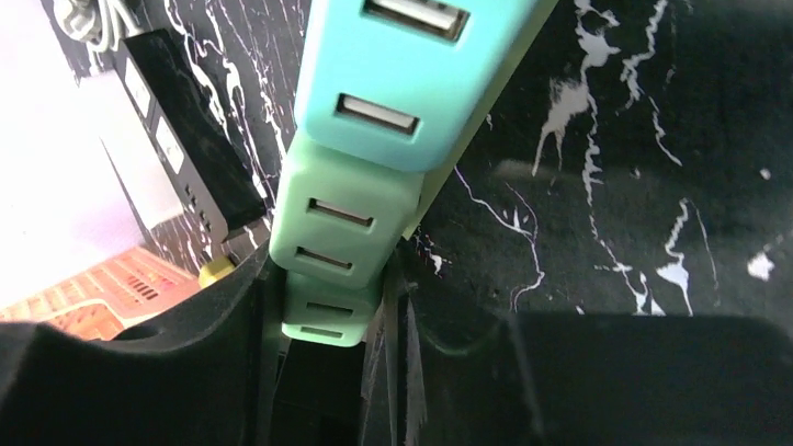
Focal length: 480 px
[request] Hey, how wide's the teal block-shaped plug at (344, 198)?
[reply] ~0.028 m
